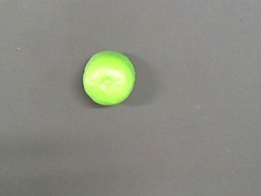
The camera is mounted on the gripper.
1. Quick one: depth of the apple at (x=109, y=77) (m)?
It's roughly 0.520m from the lens.
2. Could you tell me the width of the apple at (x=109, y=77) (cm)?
Close to 7.6cm.
